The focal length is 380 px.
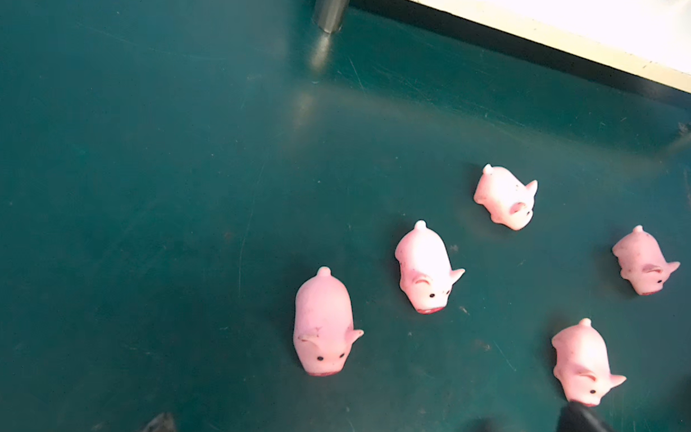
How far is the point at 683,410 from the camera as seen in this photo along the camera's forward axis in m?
0.27

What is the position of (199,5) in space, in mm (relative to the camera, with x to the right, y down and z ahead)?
(-102, -137, 267)

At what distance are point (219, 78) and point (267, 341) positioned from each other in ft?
0.52

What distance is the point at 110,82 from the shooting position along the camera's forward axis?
227mm

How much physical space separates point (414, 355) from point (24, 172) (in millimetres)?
225

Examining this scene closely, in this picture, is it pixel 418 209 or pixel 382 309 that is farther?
pixel 418 209

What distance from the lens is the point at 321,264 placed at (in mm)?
225

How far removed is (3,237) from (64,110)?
0.229 feet

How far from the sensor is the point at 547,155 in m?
0.32

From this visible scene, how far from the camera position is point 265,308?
207 millimetres

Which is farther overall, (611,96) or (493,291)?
(611,96)

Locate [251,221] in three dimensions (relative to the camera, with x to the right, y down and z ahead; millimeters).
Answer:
(-54, 4, 222)

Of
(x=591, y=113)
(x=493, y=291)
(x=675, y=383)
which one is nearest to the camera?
(x=493, y=291)

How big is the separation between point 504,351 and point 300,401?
5.27 inches

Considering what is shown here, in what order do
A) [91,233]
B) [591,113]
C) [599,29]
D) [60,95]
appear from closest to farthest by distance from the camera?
1. [91,233]
2. [60,95]
3. [599,29]
4. [591,113]

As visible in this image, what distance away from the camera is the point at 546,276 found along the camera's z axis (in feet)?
0.90

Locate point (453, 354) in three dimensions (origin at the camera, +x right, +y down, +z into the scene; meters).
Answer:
(0.066, 0.079, 0.230)

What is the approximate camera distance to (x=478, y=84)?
32.8 cm

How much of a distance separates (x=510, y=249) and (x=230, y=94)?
220mm

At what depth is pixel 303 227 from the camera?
230mm

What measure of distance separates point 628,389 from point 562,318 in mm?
65

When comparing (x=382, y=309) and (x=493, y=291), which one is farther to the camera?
(x=493, y=291)

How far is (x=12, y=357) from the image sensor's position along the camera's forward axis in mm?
169
